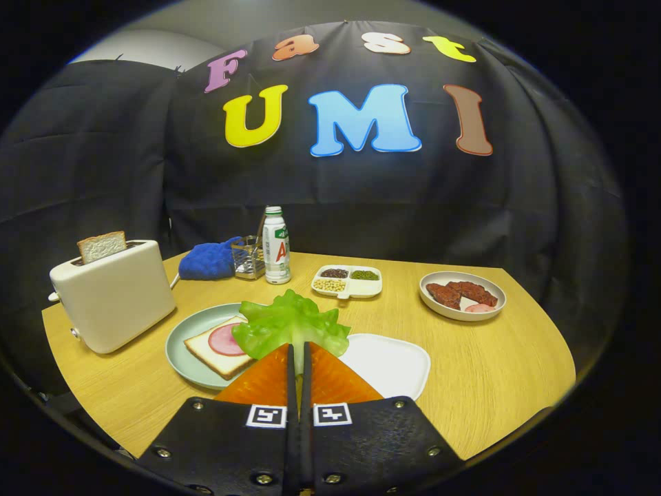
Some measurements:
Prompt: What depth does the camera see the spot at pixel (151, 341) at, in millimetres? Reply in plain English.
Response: From where the picture was taken, the spot at pixel (151, 341) is about 267 mm away.

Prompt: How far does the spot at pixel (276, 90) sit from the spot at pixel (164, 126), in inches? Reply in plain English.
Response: The distance of the spot at pixel (164, 126) from the spot at pixel (276, 90) is about 28.3 in.

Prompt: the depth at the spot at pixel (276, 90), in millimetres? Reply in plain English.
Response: The spot at pixel (276, 90) sits 647 mm from the camera.

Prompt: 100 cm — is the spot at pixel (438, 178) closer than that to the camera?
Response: Yes

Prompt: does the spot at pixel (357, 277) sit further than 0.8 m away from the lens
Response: No

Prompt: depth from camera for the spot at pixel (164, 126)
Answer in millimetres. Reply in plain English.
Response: Relative to the camera, the spot at pixel (164, 126) sits at a depth of 804 mm.

